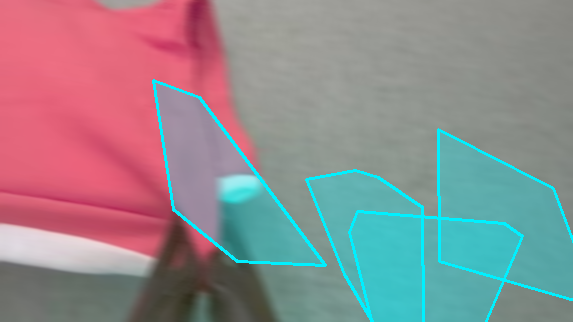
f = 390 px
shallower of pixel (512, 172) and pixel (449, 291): Pixel (449, 291).
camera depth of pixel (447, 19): 23.2 cm.
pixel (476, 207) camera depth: 16.7 cm.
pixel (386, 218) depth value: 15.7 cm.
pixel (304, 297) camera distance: 13.6 cm.
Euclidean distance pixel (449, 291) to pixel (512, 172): 6.1 cm.
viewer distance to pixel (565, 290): 15.6 cm.
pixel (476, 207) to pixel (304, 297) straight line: 7.7 cm.
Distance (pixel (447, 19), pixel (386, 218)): 13.0 cm.
